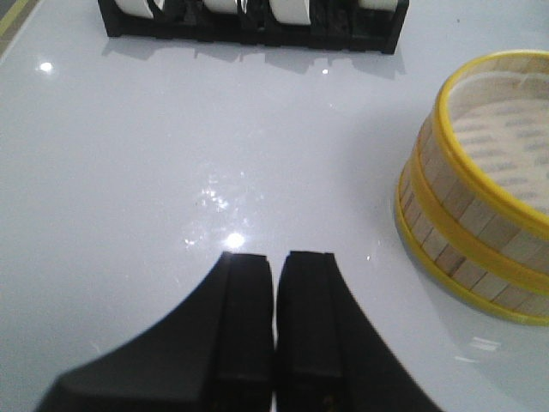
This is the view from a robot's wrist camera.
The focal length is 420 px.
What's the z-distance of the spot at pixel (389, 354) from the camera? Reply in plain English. The camera is 77 mm from the spot at pixel (389, 354).
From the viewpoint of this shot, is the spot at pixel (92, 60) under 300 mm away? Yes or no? no
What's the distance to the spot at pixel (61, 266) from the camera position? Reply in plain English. That's 374 mm.
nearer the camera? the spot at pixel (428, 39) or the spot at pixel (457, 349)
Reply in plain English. The spot at pixel (457, 349) sits closer.
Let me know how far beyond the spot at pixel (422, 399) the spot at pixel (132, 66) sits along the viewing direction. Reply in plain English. The spot at pixel (132, 66) is farther by 482 mm.
